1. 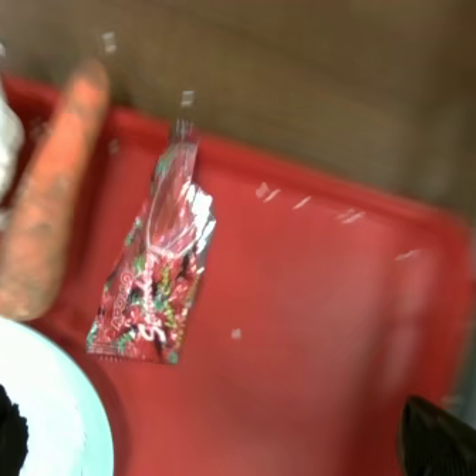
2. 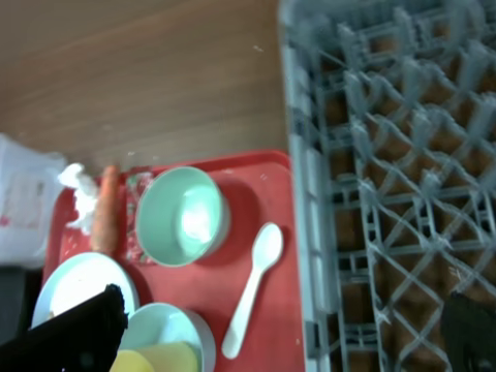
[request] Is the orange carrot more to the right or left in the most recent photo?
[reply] left
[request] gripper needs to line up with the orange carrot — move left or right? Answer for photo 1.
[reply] left
